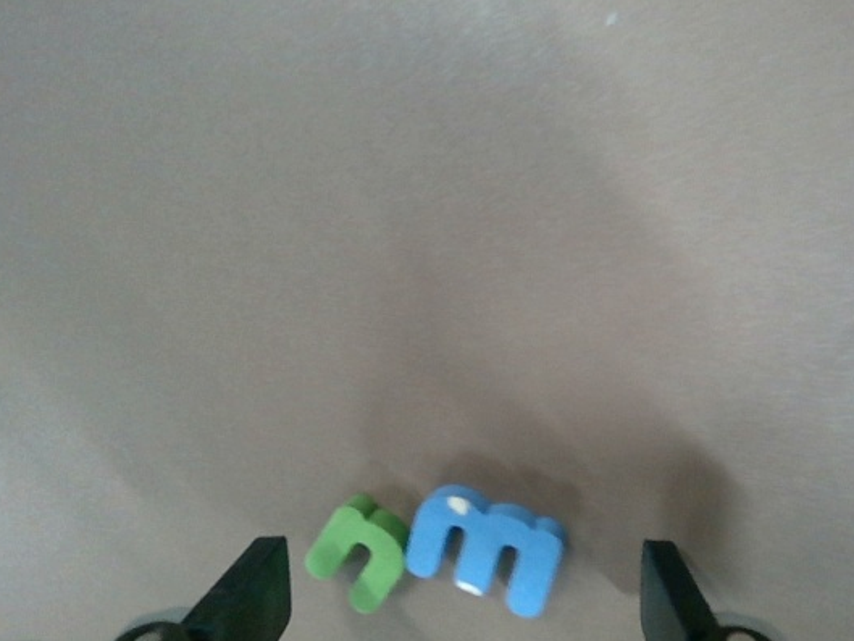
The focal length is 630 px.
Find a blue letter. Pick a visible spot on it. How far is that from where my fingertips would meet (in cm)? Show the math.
Where the fingertips would meet: pixel (464, 577), depth ≈ 16.4 cm
Blue letter: pixel (501, 527), depth ≈ 14.6 cm
Forward = object depth − fingertip depth = 14.6 − 16.4 = -1.8 cm
Right of the fingertips ≈ 1.0 cm
Down from the fingertips ≈ -1.9 cm
Total distance = √(forward² + right² + down²) = √((-1.8)² + 1.0² + (-1.9)²) = 2.8 cm
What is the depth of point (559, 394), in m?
0.15
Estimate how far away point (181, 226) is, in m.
0.16
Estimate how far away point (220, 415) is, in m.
0.17
